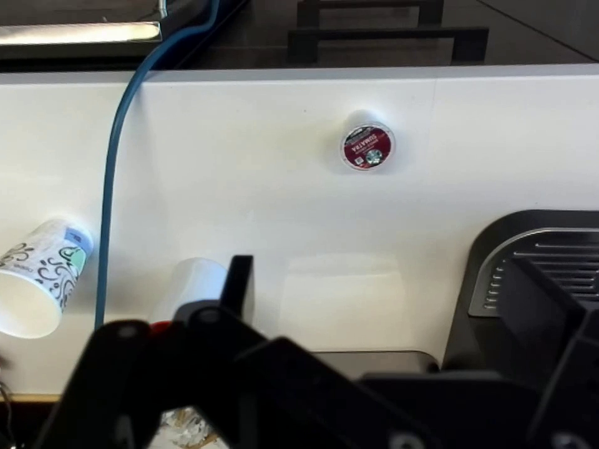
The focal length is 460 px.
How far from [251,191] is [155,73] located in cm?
14.9

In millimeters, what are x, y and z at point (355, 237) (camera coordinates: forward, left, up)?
(513, -63, -14)

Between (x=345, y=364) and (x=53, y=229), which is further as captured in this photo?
(x=345, y=364)

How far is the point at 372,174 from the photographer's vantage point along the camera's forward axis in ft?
1.53

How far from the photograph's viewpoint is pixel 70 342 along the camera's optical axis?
0.63m

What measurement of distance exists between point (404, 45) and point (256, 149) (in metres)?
0.21

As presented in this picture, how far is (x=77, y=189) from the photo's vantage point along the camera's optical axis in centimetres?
49.3

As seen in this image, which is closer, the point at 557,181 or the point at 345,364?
the point at 557,181

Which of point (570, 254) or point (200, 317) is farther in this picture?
point (570, 254)

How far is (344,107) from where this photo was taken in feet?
1.41

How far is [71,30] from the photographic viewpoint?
0.46 metres

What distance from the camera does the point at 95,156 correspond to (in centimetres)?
47.0

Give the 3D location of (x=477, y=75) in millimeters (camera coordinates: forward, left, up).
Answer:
(412, -158, 132)

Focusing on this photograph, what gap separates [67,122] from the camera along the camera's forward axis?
1.475 feet

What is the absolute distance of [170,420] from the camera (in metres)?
0.59

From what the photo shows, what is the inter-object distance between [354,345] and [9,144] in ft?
1.54

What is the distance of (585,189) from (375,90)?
0.24 meters
